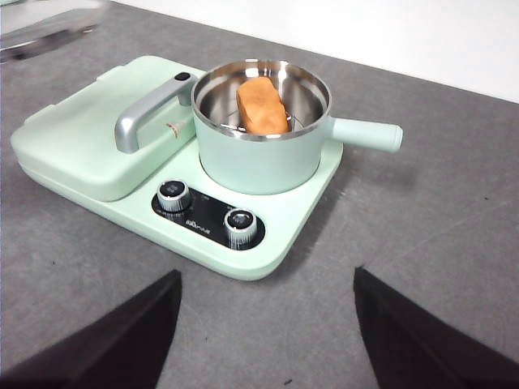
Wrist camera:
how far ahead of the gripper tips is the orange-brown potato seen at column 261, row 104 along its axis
Approx. 307 mm
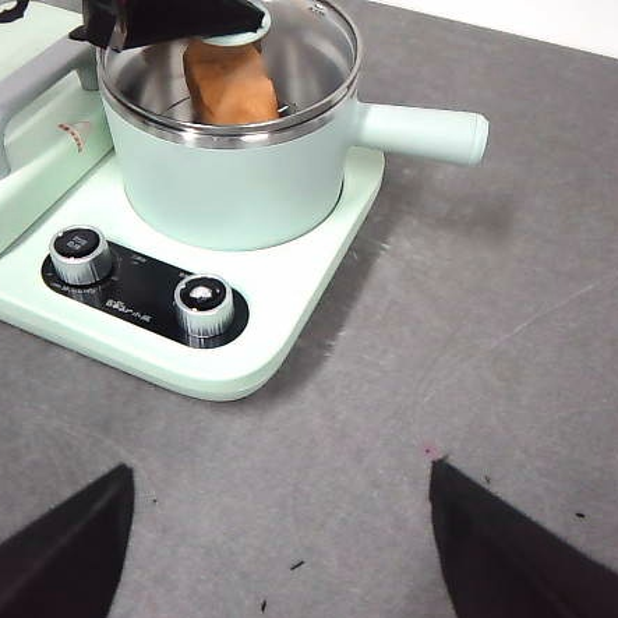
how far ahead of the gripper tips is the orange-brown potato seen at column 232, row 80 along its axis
Approx. 301 mm
